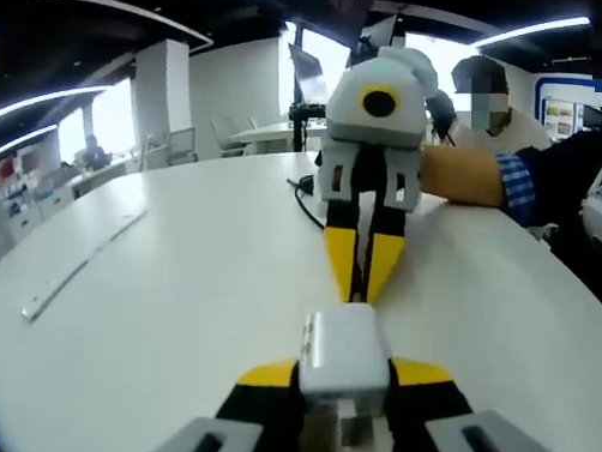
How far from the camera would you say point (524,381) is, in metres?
Maybe 0.077 metres.

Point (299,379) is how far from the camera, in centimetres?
9.1 centimetres, roughly.

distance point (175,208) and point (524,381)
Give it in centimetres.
Straight line: 47.0 centimetres.

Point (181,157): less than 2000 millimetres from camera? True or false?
false

